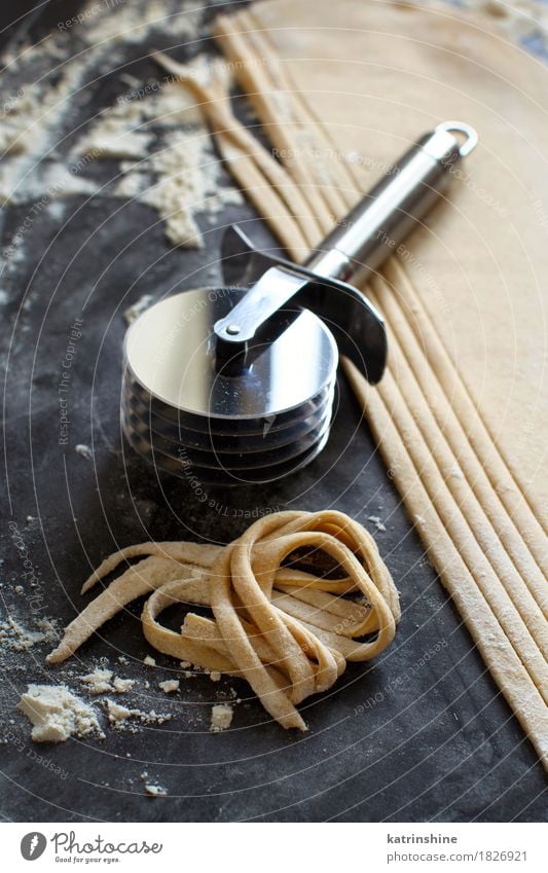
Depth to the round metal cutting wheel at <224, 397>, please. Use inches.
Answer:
Estimated at 16.2 in.
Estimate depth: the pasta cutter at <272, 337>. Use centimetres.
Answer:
43.0 cm, roughly.
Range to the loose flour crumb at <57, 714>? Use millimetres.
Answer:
Approximately 384 mm.
